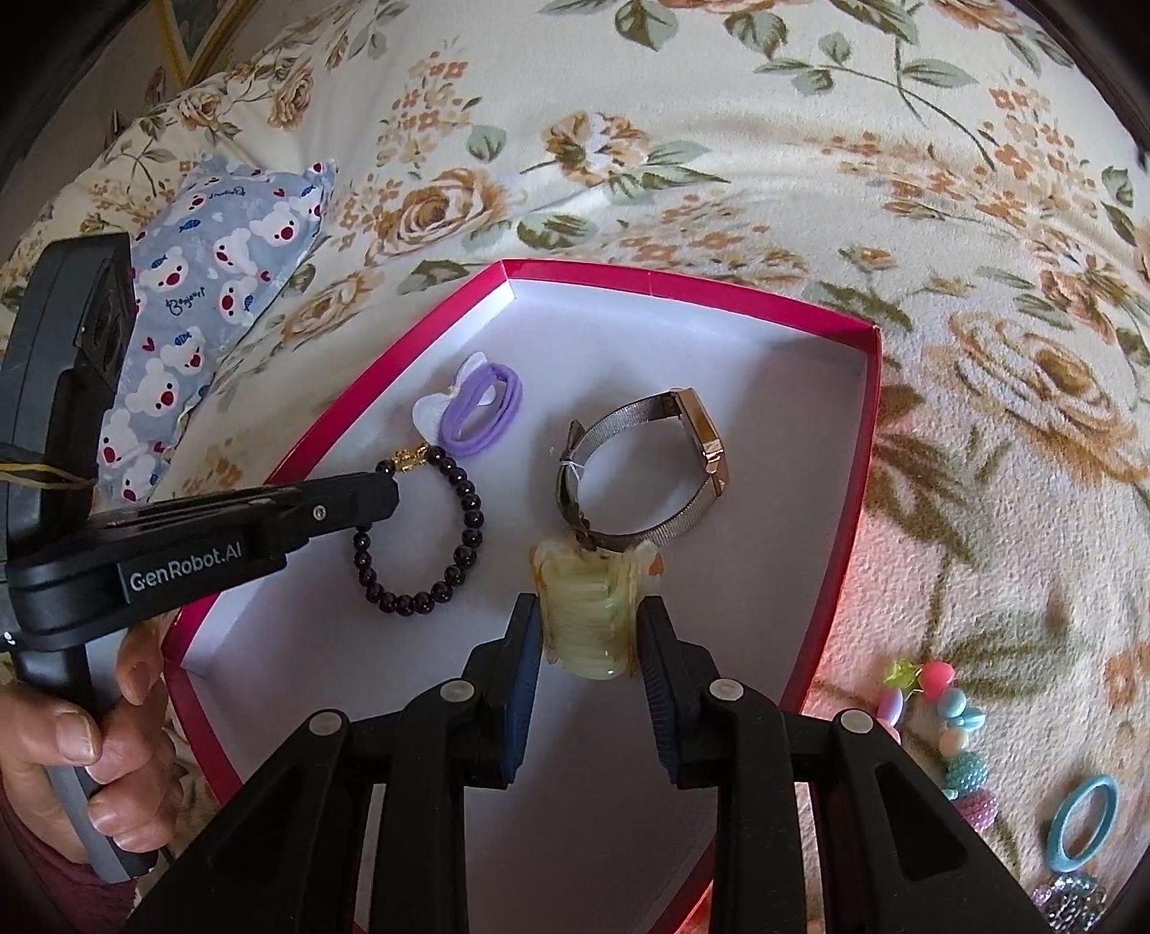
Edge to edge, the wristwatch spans 0.06 meters.
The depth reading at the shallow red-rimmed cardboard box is 0.09 meters.
